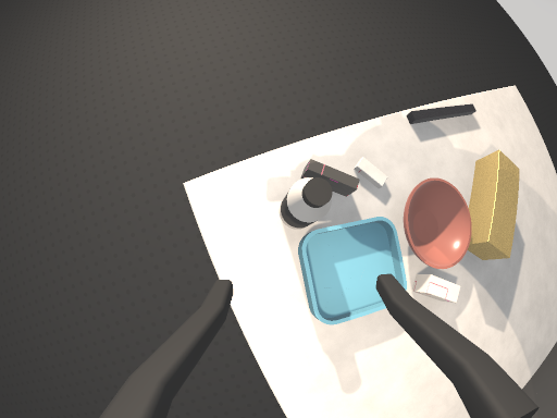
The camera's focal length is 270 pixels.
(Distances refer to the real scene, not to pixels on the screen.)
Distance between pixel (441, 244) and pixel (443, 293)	0.088 meters
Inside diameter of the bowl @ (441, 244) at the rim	0.135 meters
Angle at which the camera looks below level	77°
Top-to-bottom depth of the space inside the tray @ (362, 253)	0.020 meters
